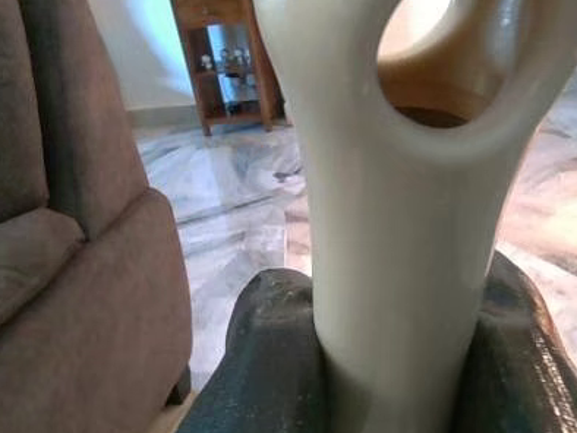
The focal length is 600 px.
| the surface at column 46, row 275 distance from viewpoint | 33.8 in |
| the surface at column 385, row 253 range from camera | 2.5 in |
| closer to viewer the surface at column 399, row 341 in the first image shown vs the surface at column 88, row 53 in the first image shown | The surface at column 399, row 341 in the first image shown |
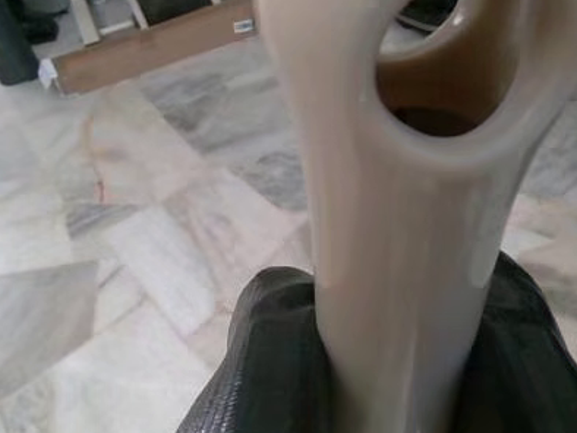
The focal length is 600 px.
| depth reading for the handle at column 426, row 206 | 2.3 in |
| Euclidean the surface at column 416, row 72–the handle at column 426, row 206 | 0.7 in |
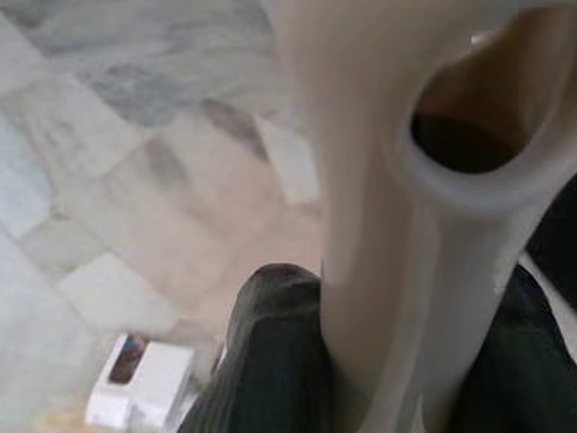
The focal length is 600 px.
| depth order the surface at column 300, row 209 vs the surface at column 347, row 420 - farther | The surface at column 300, row 209 |
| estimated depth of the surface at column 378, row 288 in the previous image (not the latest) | 2.5 in |
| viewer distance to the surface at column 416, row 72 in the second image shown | 2.7 in |
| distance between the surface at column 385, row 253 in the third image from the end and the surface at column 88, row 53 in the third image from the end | 39.0 in |
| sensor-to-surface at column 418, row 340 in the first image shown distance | 2.7 in |
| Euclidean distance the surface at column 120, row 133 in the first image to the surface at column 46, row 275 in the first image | 11.1 in |
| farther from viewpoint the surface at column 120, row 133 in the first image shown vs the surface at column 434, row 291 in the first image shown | The surface at column 120, row 133 in the first image shown |
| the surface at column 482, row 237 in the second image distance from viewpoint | 2.4 in |
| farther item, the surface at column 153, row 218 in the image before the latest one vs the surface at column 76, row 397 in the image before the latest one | The surface at column 153, row 218 in the image before the latest one |
